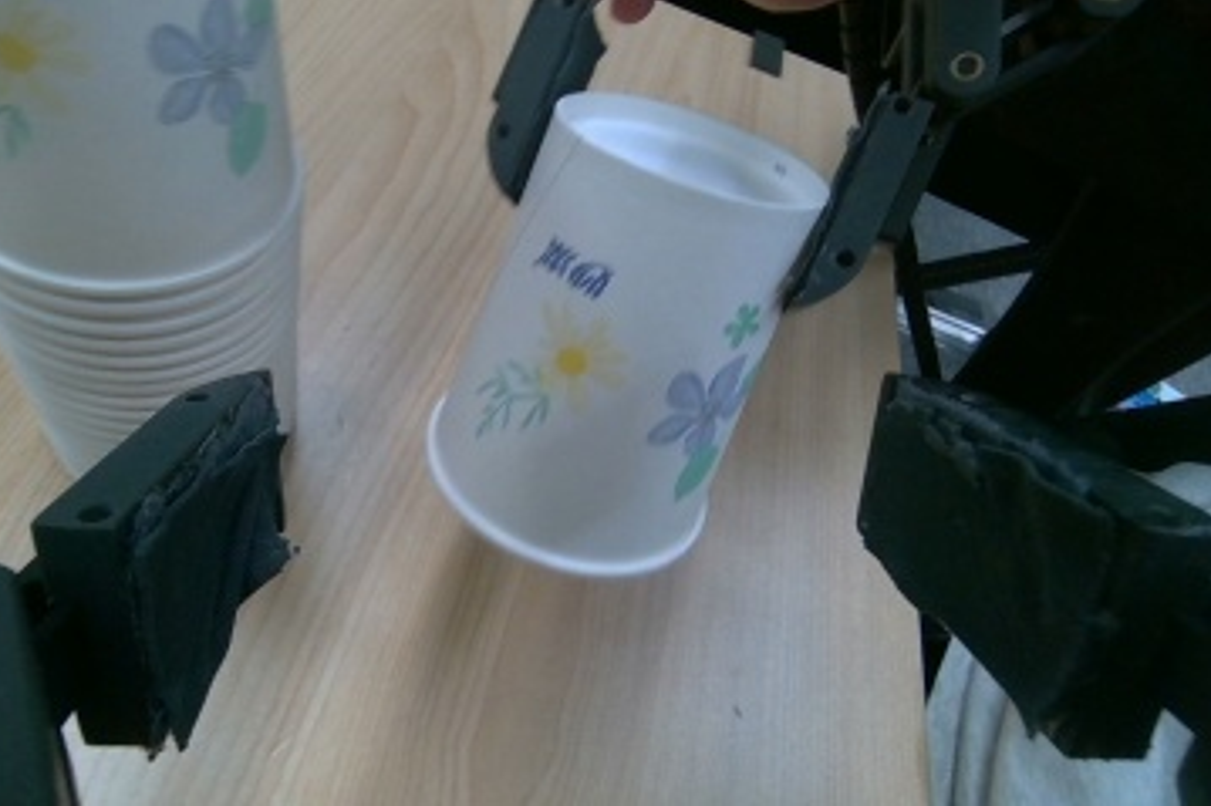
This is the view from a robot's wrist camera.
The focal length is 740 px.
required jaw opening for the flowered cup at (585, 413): 0.054 m
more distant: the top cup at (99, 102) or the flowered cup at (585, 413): The flowered cup
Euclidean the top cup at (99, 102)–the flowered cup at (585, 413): 0.095 m
